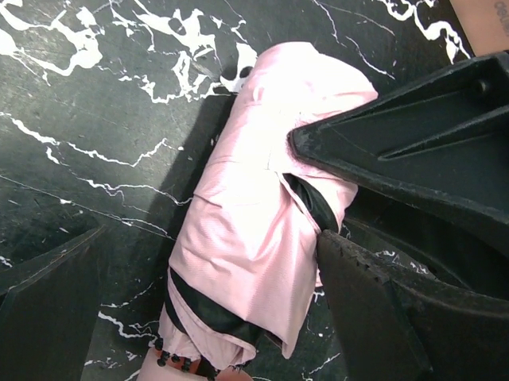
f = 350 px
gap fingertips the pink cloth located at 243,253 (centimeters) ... 2.1
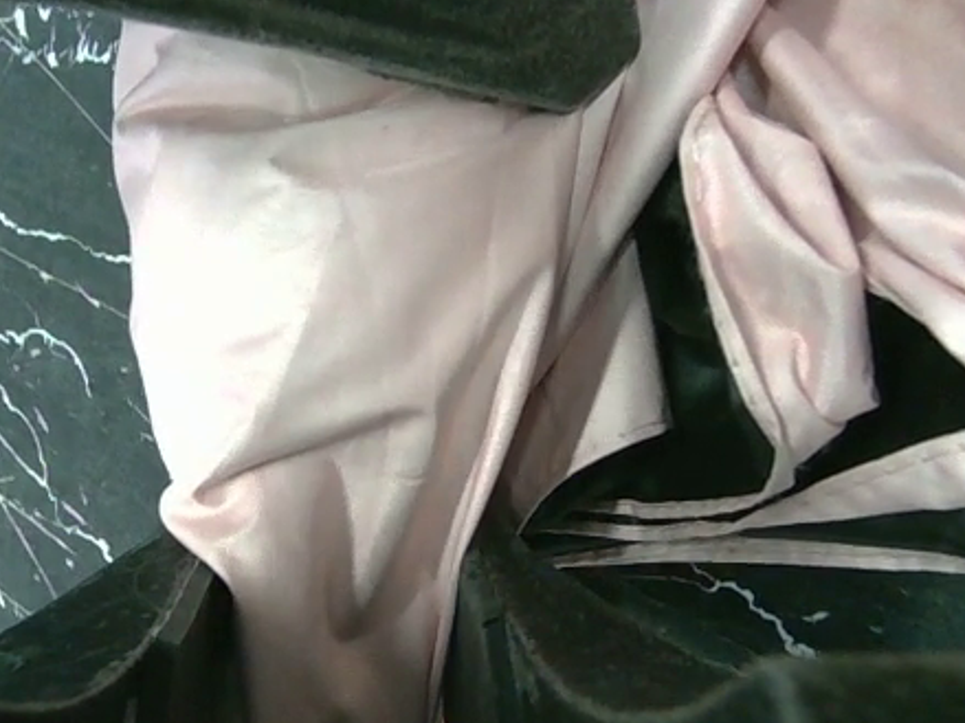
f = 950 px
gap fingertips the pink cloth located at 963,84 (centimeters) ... 9.6
